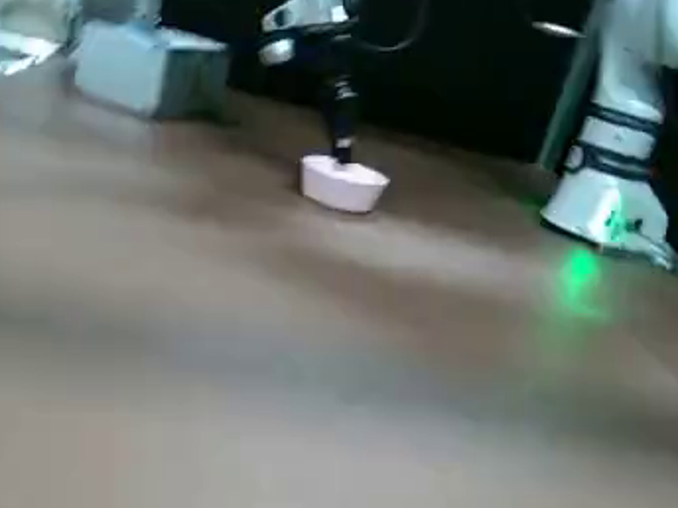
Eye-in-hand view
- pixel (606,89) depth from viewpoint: 122cm
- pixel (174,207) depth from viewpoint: 88cm
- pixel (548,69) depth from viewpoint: 185cm
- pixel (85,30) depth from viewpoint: 126cm
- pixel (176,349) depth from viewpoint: 55cm
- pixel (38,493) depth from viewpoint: 37cm
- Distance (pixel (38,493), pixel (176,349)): 19cm
